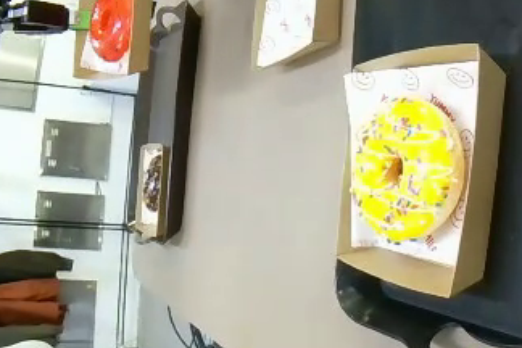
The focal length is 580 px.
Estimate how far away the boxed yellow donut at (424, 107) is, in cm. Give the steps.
Physical size ≈ 14.9 cm
Edges: (415, 289), (426, 49)
Size in the image = sqrt((426 - 415)^2 + (289 - 49)^2) = 240 px
Depth = focal length * physical size / size in the image = 580 * 14.9 / 240 = 36.0 cm
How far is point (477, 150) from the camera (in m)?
0.32
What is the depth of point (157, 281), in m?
0.98
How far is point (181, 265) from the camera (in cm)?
87.4
